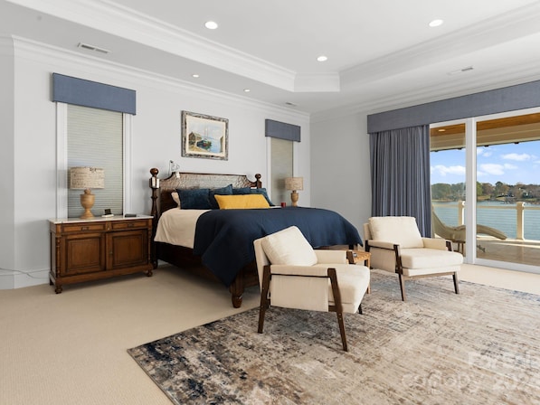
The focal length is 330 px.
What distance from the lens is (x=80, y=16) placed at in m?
3.34

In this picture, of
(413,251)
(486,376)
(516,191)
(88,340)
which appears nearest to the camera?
(486,376)

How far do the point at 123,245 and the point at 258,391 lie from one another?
2.91 meters

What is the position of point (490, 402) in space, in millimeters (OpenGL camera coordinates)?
(1131, -1027, -1675)

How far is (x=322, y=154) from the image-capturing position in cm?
700

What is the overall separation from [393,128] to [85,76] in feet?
15.8

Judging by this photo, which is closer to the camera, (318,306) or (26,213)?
(318,306)

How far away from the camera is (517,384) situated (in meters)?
1.83

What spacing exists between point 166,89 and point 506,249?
5578 millimetres

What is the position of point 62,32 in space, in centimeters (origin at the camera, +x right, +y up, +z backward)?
(-222, 183, -353)

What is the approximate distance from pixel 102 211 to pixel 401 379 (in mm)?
4019

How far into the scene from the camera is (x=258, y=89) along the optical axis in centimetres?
542

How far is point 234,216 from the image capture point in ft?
11.0

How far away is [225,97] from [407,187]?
11.5 ft

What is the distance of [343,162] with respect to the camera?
6650 millimetres

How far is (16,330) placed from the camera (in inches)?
102

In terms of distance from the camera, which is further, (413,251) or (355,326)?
(413,251)

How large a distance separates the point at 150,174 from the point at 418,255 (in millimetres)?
3732

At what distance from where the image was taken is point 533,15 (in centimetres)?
349

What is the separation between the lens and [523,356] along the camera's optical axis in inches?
84.3

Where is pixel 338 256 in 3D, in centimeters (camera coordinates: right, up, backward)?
(62, -49, -297)

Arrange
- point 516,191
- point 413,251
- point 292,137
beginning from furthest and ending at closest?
point 292,137 > point 516,191 > point 413,251
